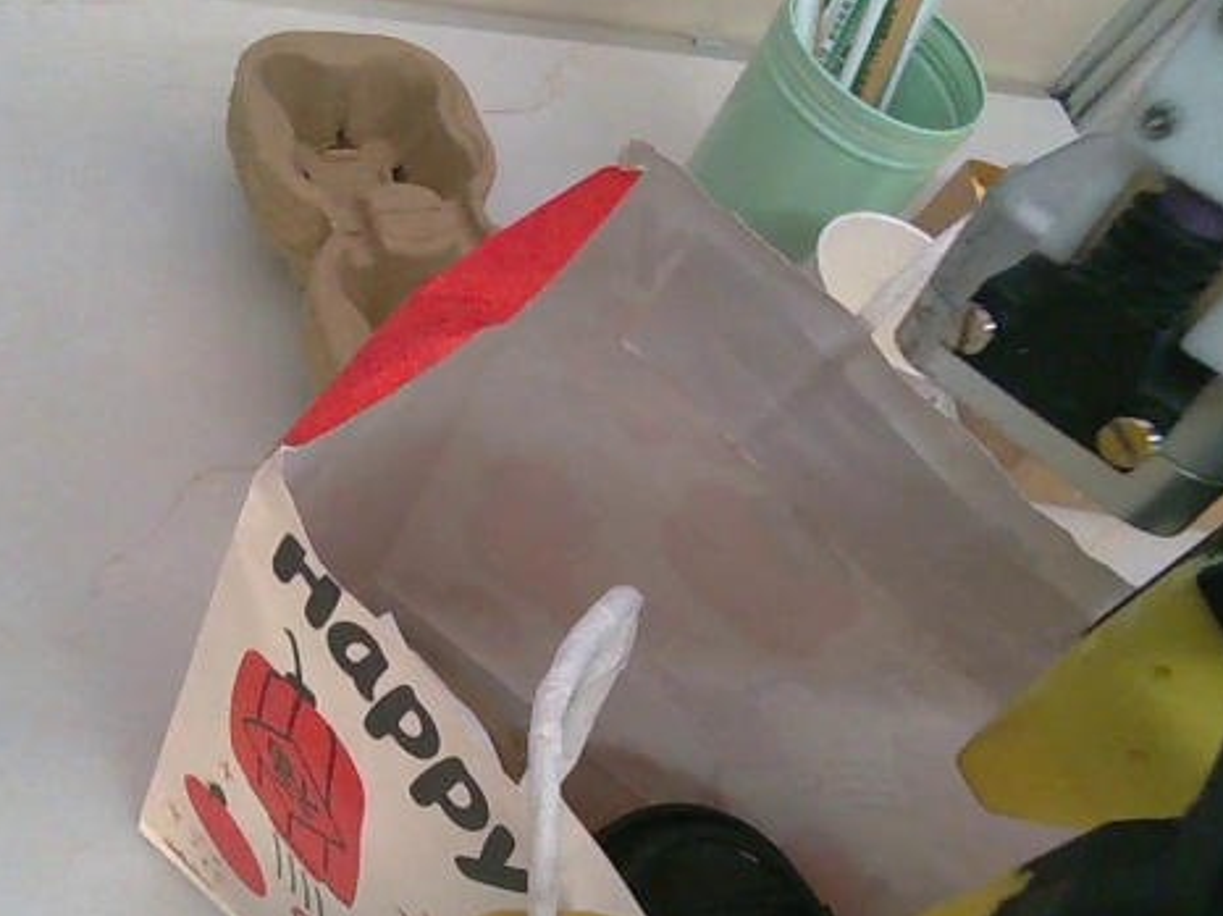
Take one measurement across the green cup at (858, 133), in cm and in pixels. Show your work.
Actual size ≈ 9.6 cm
Opposite edges: (755, 56), (923, 182)
Size in pixels = √((923 − 755)² + (182 − 56)²) = 210 px
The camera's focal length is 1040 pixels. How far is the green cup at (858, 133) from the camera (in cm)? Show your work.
Depth = focal length × actual size ÷ size in pixels = 1040 × 9.6 ÷ 210 = 47.5 cm
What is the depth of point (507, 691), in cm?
38.1
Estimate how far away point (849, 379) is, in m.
0.206
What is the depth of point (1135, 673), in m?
0.178
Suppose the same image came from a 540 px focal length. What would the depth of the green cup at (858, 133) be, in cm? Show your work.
Depth = focal length × actual size ÷ size in pixels = 540 × 9.6 ÷ 210 = 24.7 cm
